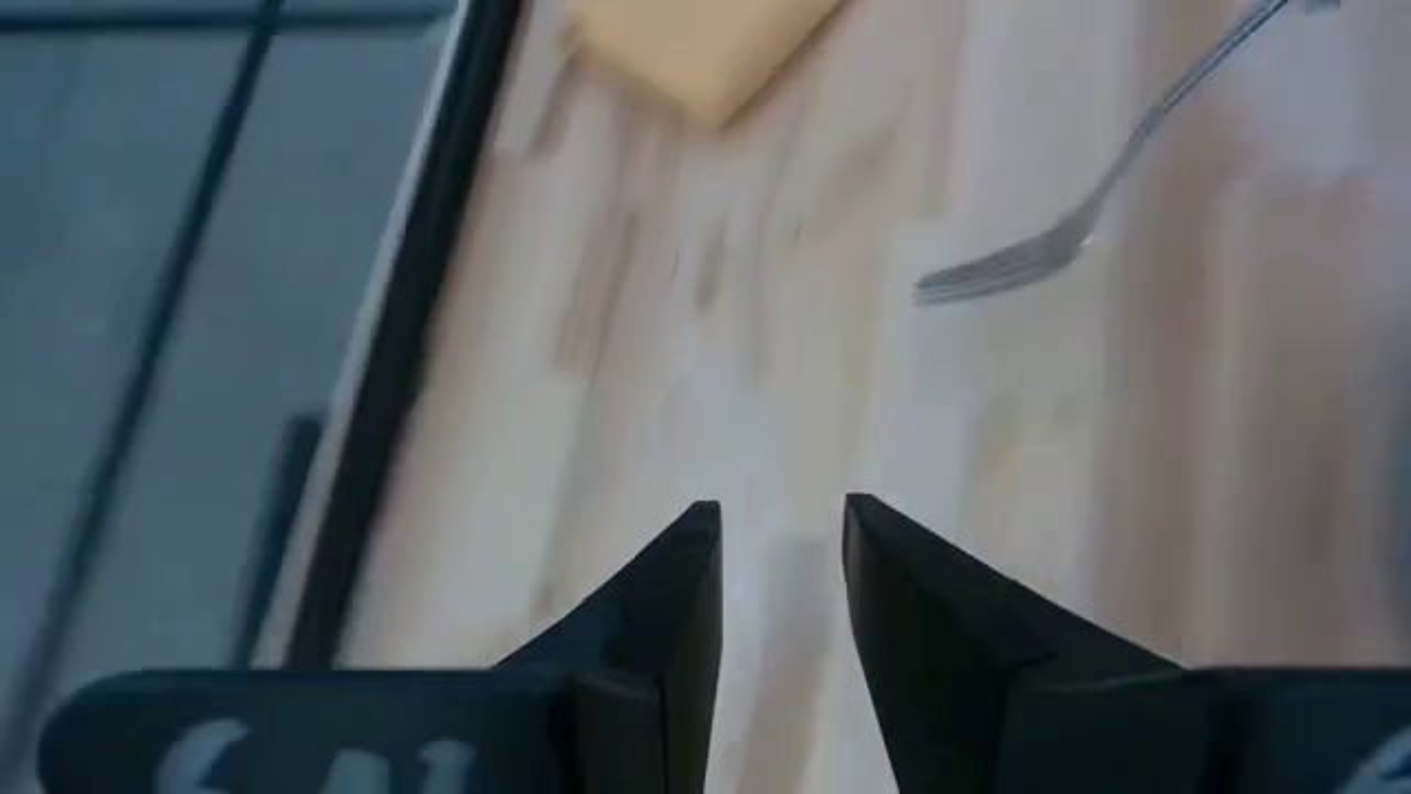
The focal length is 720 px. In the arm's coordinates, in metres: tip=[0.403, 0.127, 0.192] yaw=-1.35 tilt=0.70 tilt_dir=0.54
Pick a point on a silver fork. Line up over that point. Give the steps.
Silver fork: pixel (1041, 254)
Spot straight below the gripper: (862, 595)
Error right in the picture ≈ 0.084 m
Error up in the picture ≈ 0.139 m
Picture right, in the arm's axes = (cos(yaw), sin(yaw)) = (cos(-1.35), sin(-1.35)) = (0.219, -0.976)
Picture up, in the arm's axes = (-sin(yaw), cos(yaw)) = (0.976, 0.219)
Move = error right × picture right + error up × picture up = 0.084 × (0.219, -0.976) + 0.139 × (0.976, 0.219) = (0.154, -0.052) m
Goal = tip + move = (0.403, 0.127) + (0.154, -0.052) = (0.557, 0.075) m
Length of the move = √(0.154² + (-0.052)²) = 0.163 m
Lined up to begin with (within 0.02 m)? 0.163 ≥ 0.02, so no
